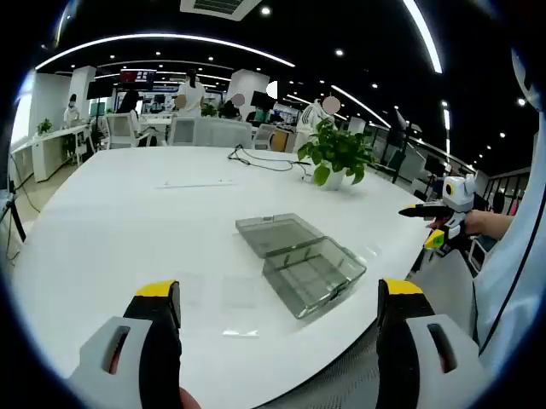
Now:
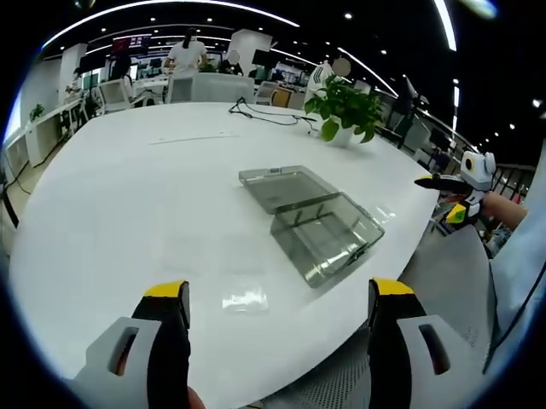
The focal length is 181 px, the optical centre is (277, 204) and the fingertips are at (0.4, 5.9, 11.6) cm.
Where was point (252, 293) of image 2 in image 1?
[244, 324]
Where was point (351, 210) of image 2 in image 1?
[336, 252]
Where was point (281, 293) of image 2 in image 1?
[270, 324]
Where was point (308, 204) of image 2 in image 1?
[296, 248]
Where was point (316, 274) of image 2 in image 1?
[303, 308]
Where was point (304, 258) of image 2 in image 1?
[292, 295]
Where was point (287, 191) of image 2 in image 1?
[279, 237]
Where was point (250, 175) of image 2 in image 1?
[246, 223]
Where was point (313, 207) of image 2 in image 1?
[301, 251]
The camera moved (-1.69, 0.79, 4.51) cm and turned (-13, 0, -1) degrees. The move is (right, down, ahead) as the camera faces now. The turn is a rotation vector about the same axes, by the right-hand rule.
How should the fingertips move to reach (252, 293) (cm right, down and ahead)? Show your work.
Same point in image 1: (244, 324)
Lens distortion: too large to triangulate
Depth ≈ 19.0 cm
Right of the camera ≈ -2.9 cm
Down from the camera ≈ 10.4 cm
From the fingertips = (right, down, depth) − fingertips = (-2.9, 10.4, 19.0) − (0.4, 5.9, 11.6) = (-3.3, 4.5, 7.4) cm
Between the fingers? no
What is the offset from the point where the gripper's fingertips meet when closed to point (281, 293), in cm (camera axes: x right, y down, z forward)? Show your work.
Same point in image 1: (270, 324)
Lens distortion: too large to triangulate
Depth ≈ 19.9 cm
Right of the camera ≈ 0.5 cm
Down from the camera ≈ 10.8 cm
From the fingertips = (right, down, depth) − fingertips = (0.5, 10.8, 19.9) − (0.4, 5.9, 11.6) = (0.1, 4.9, 8.3) cm
Between the fingers? no
